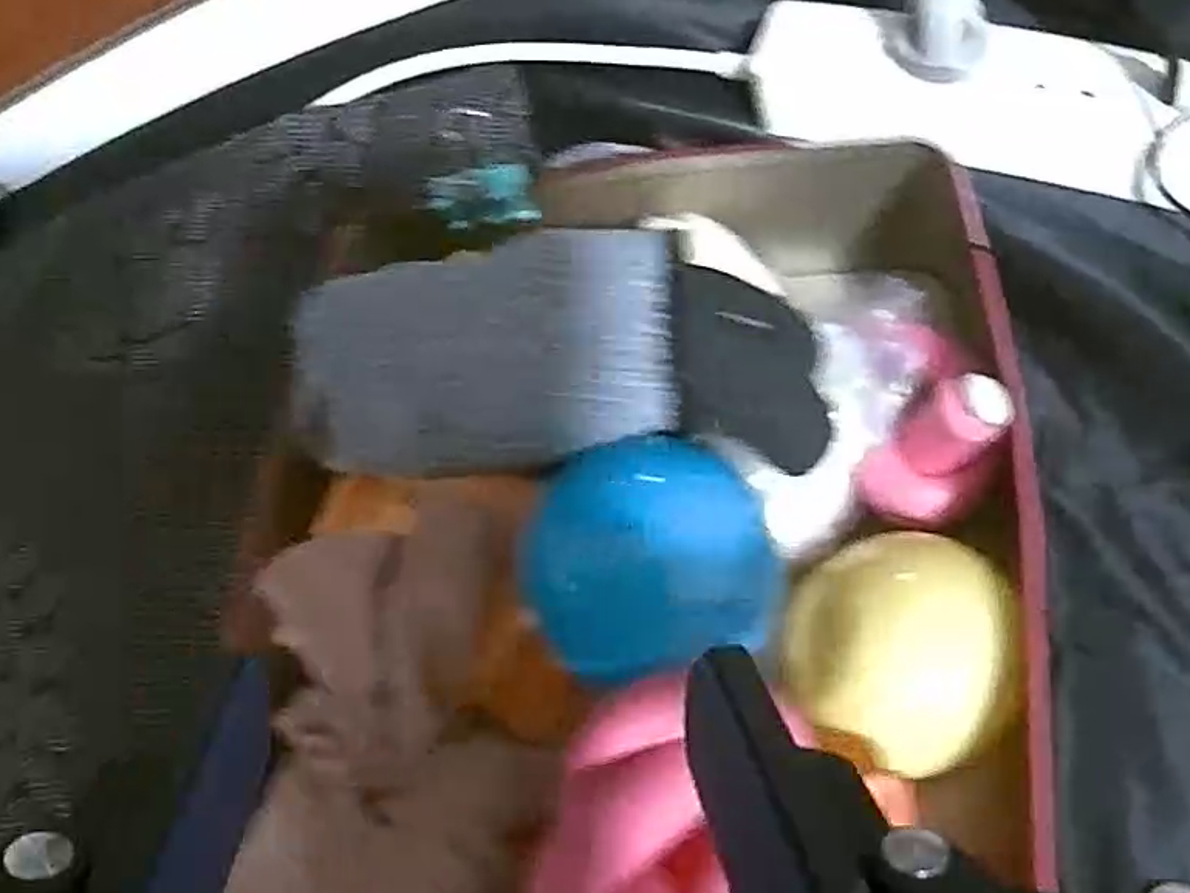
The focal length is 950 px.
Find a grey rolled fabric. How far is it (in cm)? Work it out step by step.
Position in the image: (477, 358)
Edges: (293, 357), (819, 346)
Size in pixels = √((819 - 293)² + (357 - 346)²) = 526 px
Physical size ≈ 11.0 cm
Depth = focal length · physical size / size in pixels = 950 · 11.0 / 526 = 19.9 cm
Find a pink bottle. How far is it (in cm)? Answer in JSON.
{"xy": [947, 438], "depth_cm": 18.0}
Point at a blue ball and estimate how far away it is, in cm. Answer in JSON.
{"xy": [649, 561], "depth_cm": 17.2}
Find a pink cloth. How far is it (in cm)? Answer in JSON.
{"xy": [632, 853], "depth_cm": 14.2}
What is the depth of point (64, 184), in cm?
46.5
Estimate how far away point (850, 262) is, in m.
0.265
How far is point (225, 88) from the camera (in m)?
0.449
